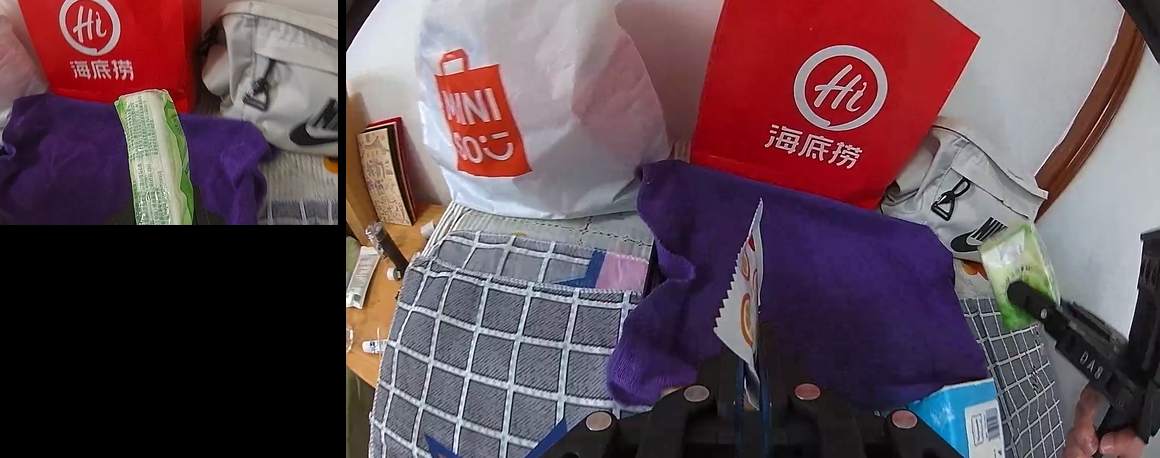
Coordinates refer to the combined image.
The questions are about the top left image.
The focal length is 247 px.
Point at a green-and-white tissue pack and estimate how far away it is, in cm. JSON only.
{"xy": [158, 161], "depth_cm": 9.7}
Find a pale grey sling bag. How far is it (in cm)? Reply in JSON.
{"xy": [320, 81], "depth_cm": 22.9}
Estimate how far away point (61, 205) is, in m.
0.263
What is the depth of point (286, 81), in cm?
24.9
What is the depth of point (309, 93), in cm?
24.0
